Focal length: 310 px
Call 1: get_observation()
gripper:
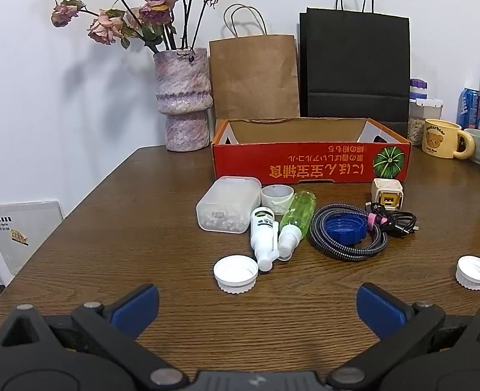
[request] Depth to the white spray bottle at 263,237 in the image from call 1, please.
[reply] around 31.1 cm
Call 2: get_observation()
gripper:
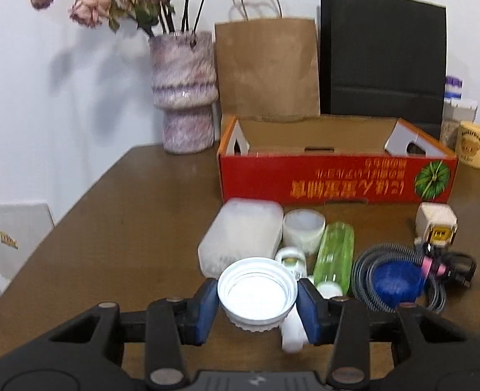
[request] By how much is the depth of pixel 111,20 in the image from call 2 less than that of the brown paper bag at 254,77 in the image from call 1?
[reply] 23.9 cm
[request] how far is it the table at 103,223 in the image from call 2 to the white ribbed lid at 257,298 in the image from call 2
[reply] around 31.0 cm
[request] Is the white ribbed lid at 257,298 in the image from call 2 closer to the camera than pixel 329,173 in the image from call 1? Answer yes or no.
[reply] yes
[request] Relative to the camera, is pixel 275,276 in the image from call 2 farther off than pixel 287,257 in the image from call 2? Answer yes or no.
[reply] no
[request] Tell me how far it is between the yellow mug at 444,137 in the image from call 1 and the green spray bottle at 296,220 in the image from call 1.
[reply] around 50.2 cm
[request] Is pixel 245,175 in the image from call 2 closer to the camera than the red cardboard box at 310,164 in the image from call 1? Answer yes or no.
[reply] yes
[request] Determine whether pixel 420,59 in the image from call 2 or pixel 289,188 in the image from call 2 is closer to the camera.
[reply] pixel 289,188 in the image from call 2
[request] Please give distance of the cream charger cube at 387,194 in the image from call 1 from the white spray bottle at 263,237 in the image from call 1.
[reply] around 19.8 cm
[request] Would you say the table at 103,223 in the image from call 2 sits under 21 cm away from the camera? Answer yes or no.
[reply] no
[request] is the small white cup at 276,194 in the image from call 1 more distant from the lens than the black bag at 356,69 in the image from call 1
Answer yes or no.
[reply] no
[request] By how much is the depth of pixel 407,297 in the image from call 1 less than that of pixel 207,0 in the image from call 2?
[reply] 33.6 cm
